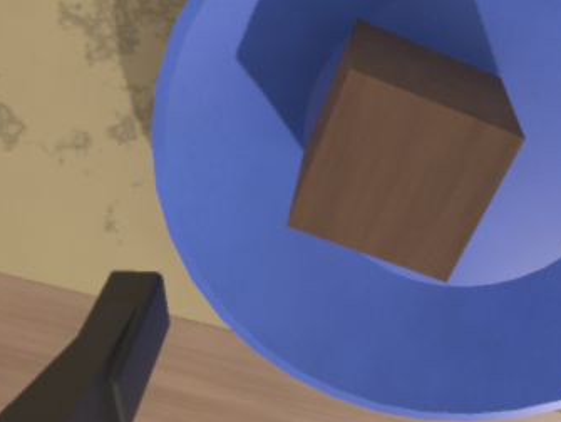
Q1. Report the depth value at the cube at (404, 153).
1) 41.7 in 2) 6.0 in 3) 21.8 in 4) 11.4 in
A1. 2

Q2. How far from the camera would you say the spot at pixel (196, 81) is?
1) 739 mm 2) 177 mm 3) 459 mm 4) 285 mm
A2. 2

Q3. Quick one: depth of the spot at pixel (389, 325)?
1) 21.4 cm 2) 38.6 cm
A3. 1

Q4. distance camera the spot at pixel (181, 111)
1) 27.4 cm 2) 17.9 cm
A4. 2

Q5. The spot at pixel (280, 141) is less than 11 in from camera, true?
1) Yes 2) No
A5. 1

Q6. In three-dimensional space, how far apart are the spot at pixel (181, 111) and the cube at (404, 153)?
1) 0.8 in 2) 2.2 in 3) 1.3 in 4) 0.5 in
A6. 2

